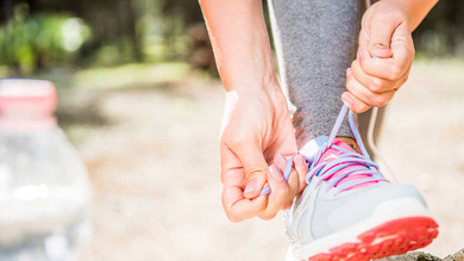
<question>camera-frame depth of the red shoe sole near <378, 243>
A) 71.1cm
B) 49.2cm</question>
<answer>A</answer>
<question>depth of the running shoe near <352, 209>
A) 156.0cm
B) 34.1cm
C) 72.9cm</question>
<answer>C</answer>
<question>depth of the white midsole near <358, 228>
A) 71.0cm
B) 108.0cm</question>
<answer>A</answer>
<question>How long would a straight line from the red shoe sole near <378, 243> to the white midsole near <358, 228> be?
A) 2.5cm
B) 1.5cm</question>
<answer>A</answer>
